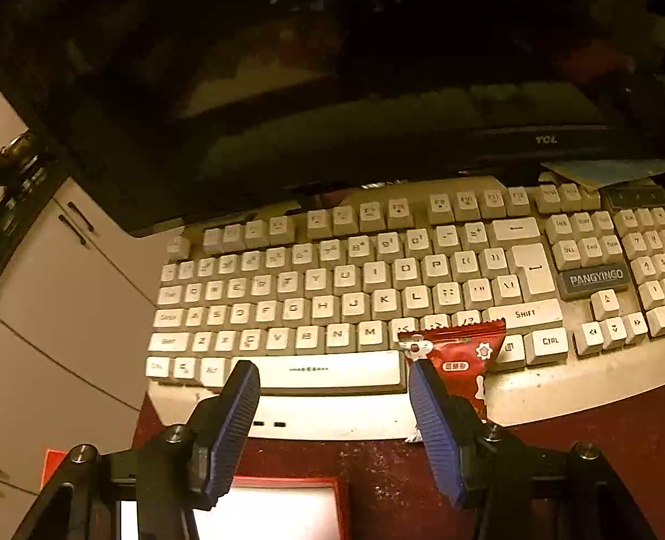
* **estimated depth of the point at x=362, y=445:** 176 mm
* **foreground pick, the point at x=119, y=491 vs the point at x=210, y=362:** The point at x=119, y=491
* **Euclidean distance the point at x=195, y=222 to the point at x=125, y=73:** 139 mm
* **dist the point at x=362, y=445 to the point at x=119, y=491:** 143 mm
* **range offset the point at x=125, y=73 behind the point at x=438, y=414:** 67 mm
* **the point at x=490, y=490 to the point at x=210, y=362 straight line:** 187 mm
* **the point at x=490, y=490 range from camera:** 55 mm
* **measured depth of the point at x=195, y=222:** 267 mm
